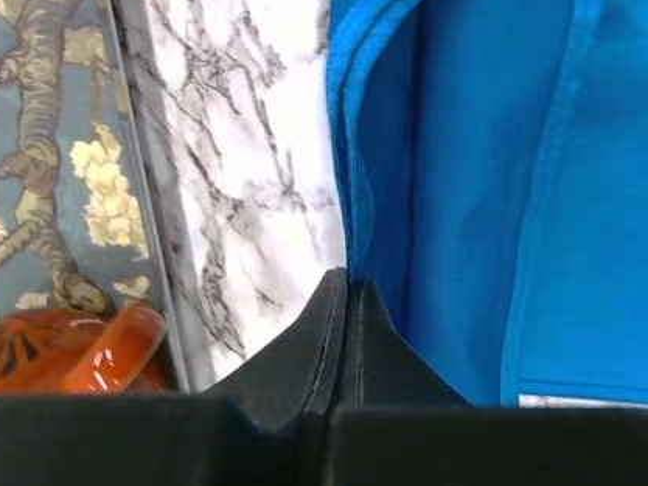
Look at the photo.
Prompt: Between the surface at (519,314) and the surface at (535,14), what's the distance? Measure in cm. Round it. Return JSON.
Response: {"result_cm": 8}

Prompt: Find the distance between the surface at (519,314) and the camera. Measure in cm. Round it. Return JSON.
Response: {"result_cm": 17}

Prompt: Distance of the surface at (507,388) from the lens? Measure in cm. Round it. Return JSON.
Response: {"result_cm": 19}

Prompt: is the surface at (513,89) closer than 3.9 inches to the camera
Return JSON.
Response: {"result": false}

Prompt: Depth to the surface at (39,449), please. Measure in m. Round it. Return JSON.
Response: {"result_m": 0.03}

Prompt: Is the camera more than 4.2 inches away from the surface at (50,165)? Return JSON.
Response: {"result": true}

